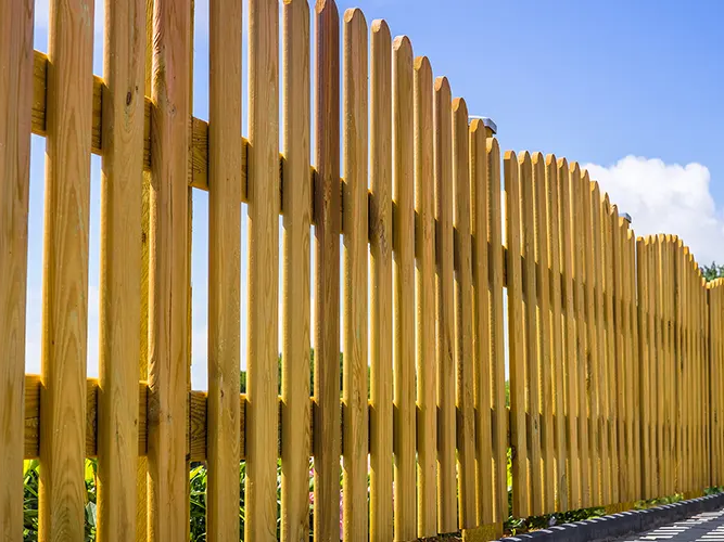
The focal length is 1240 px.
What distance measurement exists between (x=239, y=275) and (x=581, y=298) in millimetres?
3289

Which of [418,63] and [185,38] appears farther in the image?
[418,63]

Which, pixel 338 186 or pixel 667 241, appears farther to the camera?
pixel 667 241

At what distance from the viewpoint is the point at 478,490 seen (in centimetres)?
462

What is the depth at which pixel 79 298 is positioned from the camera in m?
2.51

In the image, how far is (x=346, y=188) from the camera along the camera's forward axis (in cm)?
370

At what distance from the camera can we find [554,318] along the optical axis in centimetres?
563

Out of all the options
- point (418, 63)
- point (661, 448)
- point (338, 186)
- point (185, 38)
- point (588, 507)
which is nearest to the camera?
point (185, 38)

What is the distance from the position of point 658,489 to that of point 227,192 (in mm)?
5198

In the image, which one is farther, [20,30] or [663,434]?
[663,434]

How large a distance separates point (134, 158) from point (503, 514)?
264 centimetres

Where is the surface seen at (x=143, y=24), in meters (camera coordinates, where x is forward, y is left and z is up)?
(2.77, 0.49, 0.55)

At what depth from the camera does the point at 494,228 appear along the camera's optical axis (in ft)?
16.2

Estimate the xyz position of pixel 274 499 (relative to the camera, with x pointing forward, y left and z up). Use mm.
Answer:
(3293, 234, -608)

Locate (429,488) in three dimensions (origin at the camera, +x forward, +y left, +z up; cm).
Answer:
(415, -22, -73)

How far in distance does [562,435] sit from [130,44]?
348 centimetres

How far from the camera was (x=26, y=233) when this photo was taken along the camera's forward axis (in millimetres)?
2401

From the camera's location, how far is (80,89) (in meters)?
2.55

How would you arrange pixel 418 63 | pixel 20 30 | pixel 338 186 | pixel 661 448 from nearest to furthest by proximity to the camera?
pixel 20 30 → pixel 338 186 → pixel 418 63 → pixel 661 448

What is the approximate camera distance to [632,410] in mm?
6980

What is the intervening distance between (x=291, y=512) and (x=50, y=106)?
1404 mm

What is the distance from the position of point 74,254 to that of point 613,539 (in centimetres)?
409

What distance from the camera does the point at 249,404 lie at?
3170mm
